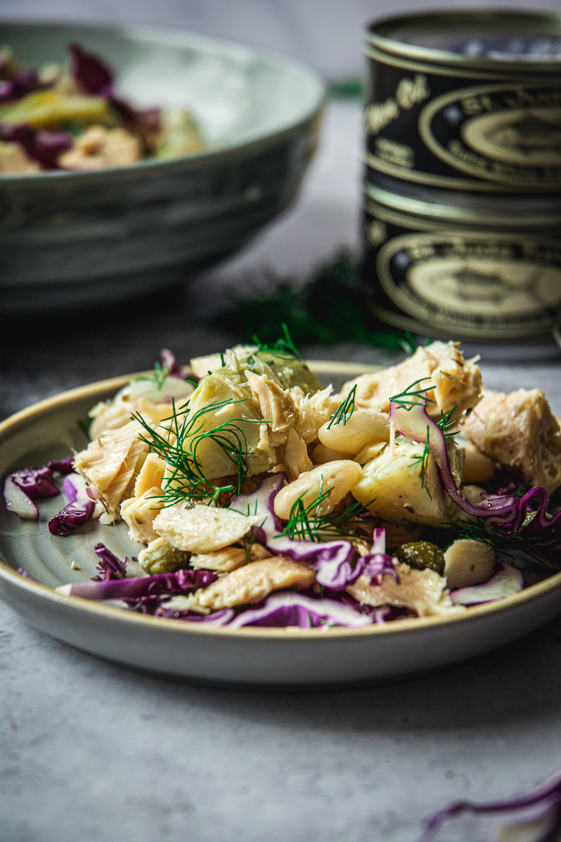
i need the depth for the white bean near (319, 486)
0.424 meters

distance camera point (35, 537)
0.450 meters

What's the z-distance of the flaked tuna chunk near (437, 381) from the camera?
0.457 meters

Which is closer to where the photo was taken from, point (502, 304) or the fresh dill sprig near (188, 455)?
The fresh dill sprig near (188, 455)

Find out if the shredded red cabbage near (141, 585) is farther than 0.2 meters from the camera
Yep

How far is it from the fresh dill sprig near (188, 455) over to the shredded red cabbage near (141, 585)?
0.046 meters

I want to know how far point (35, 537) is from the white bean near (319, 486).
0.096 meters

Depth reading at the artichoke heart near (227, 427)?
0.438 meters

